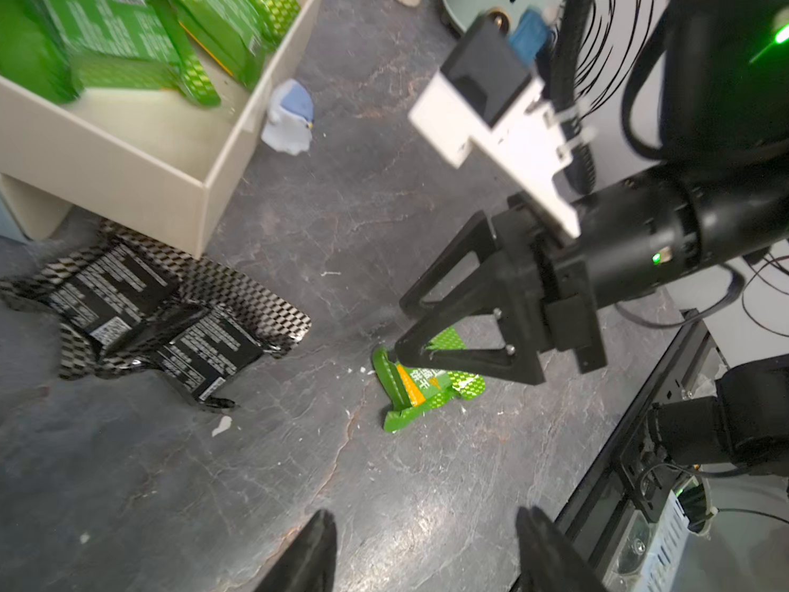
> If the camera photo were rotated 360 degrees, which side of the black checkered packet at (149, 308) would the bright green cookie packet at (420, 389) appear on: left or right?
right
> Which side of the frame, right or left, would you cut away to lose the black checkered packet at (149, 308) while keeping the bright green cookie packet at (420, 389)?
left
